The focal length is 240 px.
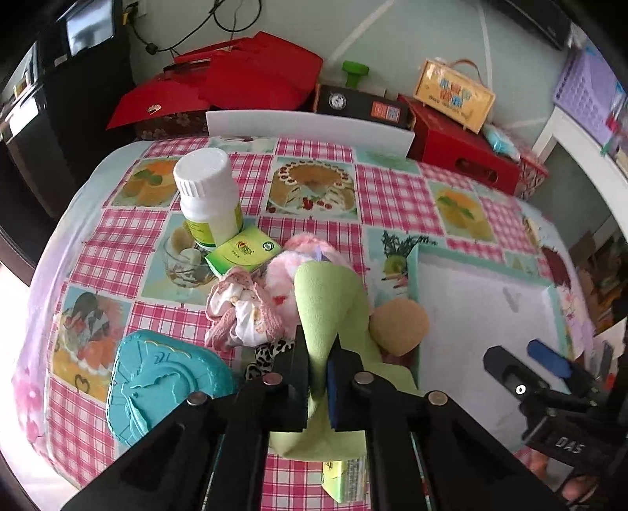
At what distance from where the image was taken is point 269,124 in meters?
0.38

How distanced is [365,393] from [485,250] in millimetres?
334

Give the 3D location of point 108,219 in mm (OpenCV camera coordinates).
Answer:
(-288, -72, 244)

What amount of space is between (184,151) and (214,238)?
230mm

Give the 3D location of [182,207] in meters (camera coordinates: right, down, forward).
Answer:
(-0.119, -0.057, 0.192)

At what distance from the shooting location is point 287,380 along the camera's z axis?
0.08 meters

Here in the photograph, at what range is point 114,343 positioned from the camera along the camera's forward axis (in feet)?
0.57

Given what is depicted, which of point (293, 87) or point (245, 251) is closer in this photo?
point (245, 251)

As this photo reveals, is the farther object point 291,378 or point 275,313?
point 275,313

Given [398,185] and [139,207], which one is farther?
[398,185]

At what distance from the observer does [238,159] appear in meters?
0.32

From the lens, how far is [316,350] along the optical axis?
9.7 cm

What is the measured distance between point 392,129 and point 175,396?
1.585 ft

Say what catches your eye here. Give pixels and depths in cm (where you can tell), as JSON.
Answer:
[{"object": "light green cloth", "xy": [330, 299]}, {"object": "tan sponge", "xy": [400, 320], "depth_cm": 18.6}, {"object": "teal embossed lid", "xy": [157, 381], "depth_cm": 10.0}, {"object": "white pill bottle", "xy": [208, 193], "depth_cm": 17.5}, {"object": "fluffy pink plush", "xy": [289, 271]}, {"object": "pink checked tablecloth", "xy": [393, 197], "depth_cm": 31.8}]

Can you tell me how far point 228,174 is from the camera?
18.1 cm

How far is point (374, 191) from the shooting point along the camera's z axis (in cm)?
31.9

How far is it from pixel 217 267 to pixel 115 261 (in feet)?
0.48

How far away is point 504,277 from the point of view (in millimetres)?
258
